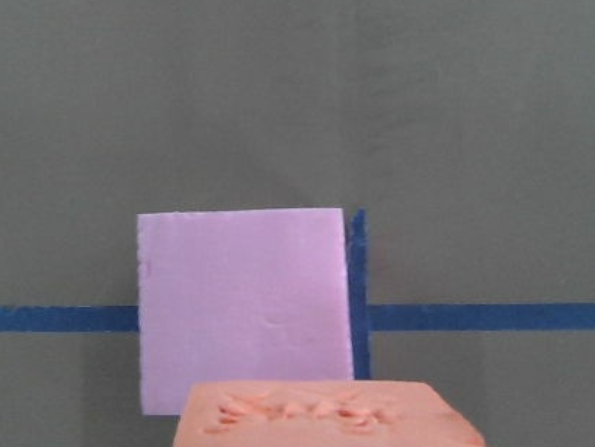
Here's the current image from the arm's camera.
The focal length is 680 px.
### How do the point at (x=421, y=8) and the point at (x=394, y=411) compare, which is closer to the camera?
the point at (x=394, y=411)

### How do the point at (x=591, y=160) and the point at (x=264, y=275) compare, which is closer to the camera?
the point at (x=264, y=275)

### How do the point at (x=319, y=342) and the point at (x=9, y=277) compare, which is closer to the camera?
the point at (x=319, y=342)

### need distance the point at (x=591, y=160) to the point at (x=9, y=277)
In centimeters, please. No need to be exact.
23cm

### What is the distance between the camera and the point at (x=310, y=147)? In centimeters, please. No need to be exact.
26cm

### I'd like to know the distance between the point at (x=394, y=411) and the point at (x=421, y=8). In centimeters, please. No need to be exact.
17cm

